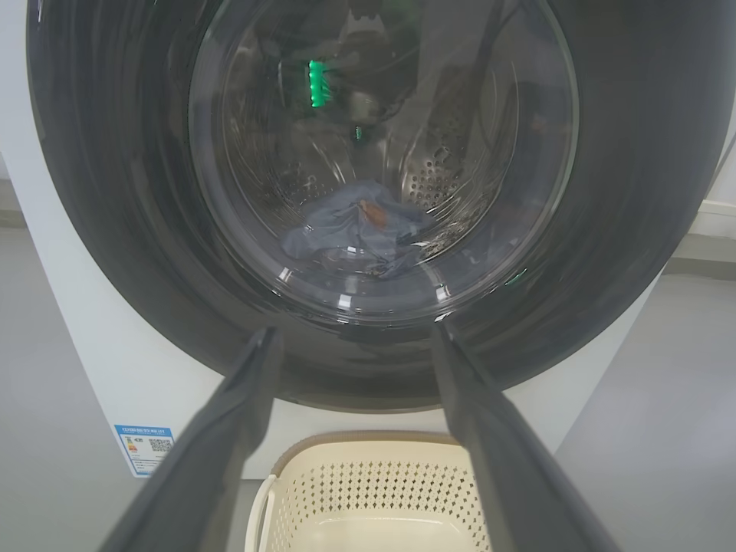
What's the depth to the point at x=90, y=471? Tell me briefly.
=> From the viewpoint of this photo, the point at x=90, y=471 is 52cm away.
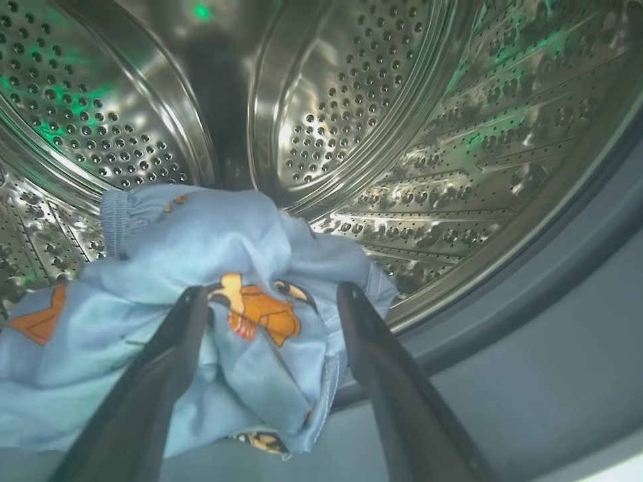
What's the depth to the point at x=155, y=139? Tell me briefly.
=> From the viewpoint of this photo, the point at x=155, y=139 is 35cm away.
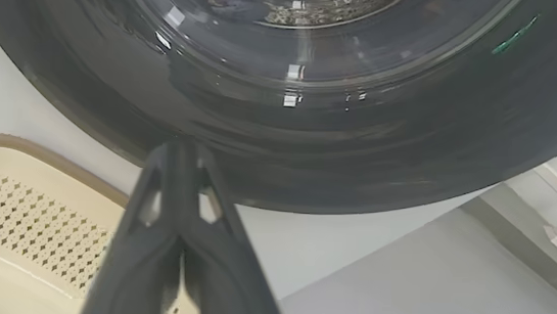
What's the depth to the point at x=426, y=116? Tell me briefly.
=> From the viewpoint of this photo, the point at x=426, y=116 is 39cm away.
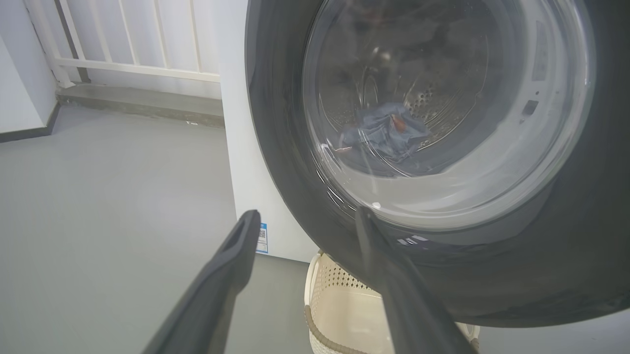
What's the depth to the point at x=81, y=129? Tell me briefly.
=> From the viewpoint of this photo, the point at x=81, y=129 is 115cm away.
